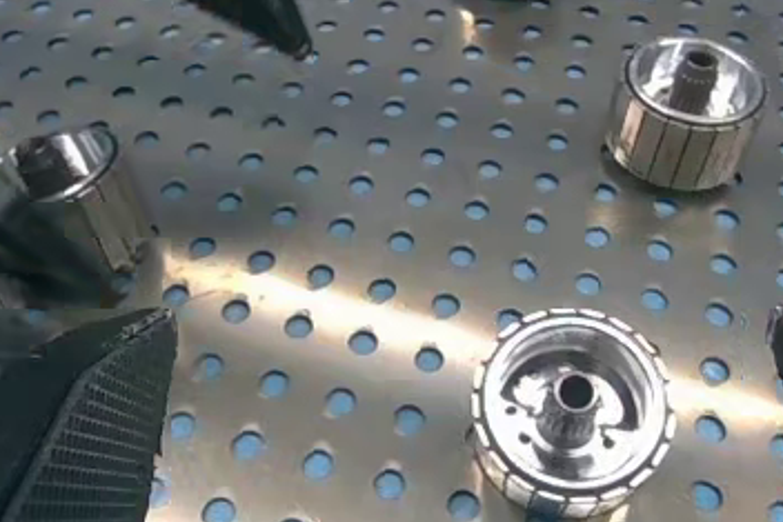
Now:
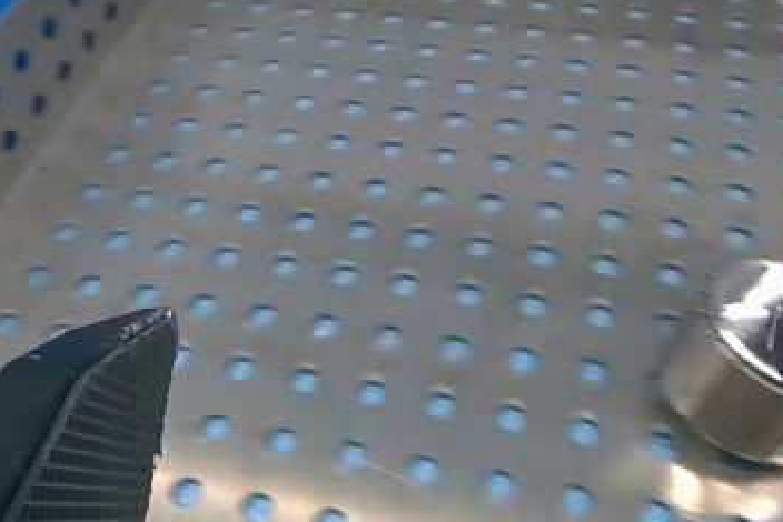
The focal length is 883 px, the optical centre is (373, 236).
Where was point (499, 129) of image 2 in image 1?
out of view
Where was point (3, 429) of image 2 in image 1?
on the gripper
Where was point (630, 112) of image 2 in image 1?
out of view
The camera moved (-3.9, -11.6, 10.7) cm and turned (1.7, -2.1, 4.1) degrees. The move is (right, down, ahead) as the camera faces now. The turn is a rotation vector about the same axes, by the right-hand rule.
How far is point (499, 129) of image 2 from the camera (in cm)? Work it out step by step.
Same point in image 1: out of view, so can't triangulate
Depth by eye ≈ 26.2 cm
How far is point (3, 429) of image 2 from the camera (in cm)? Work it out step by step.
Same point in image 1: it moves with the camera, so can't triangulate
Depth by eye ≈ 7.0 cm
